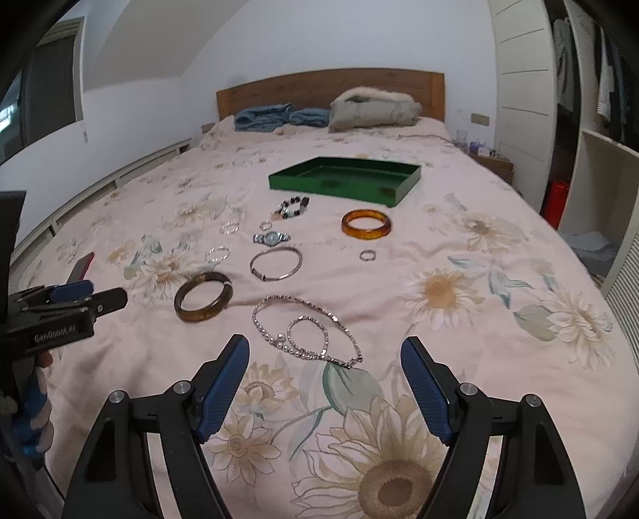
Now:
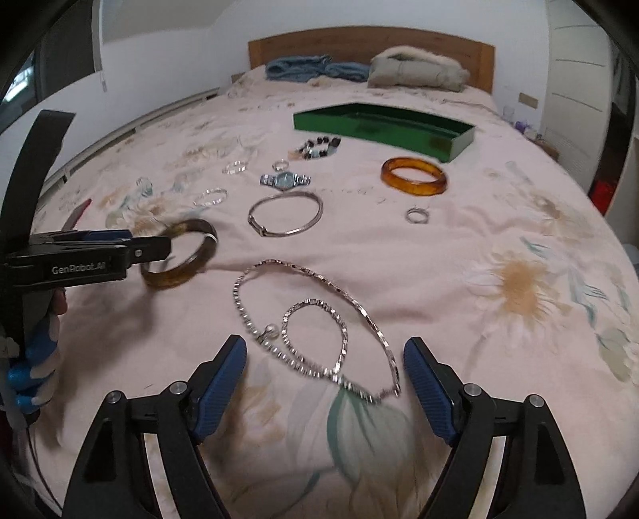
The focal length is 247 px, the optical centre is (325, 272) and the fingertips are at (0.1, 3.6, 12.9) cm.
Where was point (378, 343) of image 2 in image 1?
[345, 335]
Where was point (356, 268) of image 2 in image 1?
[328, 294]
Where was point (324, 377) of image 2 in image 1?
[317, 358]
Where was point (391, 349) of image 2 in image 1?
[354, 337]
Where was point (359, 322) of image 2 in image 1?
[333, 325]
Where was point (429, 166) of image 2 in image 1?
[378, 213]
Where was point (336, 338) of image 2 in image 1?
[321, 336]
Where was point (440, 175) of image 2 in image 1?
[386, 220]
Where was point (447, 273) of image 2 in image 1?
[387, 290]
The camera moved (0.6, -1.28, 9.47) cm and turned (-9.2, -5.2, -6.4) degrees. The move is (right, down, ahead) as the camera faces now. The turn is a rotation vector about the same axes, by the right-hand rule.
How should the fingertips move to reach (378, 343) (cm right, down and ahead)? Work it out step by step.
Match in image 1: (345, 335)
Lens distortion: small
Without the rotation = (345, 335) rotated by (9.2, 5.2, 6.4) degrees = (362, 298)
Disparity in y = 298 - 343 = -45 px
Pixels from centre = 298 - 272 = 26 px
Depth = (focal length * move down - pixels from centre * move ahead) / disparity = (247 * (-1.28) - 26 * 9.47) / (-45) = (-316.16 - 246.22) / (-45) = -562.38 / (-45) = 12.5 cm
Right of the camera ≈ 2.8 cm
Down from the camera ≈ 3.8 cm
From the fingertips = (right, down, depth) - fingertips = (2.8, 3.8, 12.5) - (0.1, 3.6, 12.9) = (2.7, 0.2, -0.4) cm
Between the fingers? maybe
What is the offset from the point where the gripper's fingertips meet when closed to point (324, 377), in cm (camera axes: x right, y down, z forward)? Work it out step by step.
Match in image 1: (317, 358)
Lens distortion: small
Without the rotation = (317, 358) rotated by (9.2, 5.2, 6.4) degrees = (332, 315)
Disparity in y = 315 - 377 = -62 px
Pixels from centre = 315 - 272 = 43 px
Depth = (focal length * move down - pixels from centre * move ahead) / disparity = (247 * (-1.28) - 43 * 9.47) / (-62) = (-316.16 - 407.21) / (-62) = -723.37 / (-62) = 11.7 cm
Right of the camera ≈ -0.1 cm
Down from the camera ≈ 5.4 cm
From the fingertips = (right, down, depth) - fingertips = (-0.1, 5.4, 11.7) - (0.1, 3.6, 12.9) = (-0.2, 1.8, -1.2) cm
Between the fingers? maybe
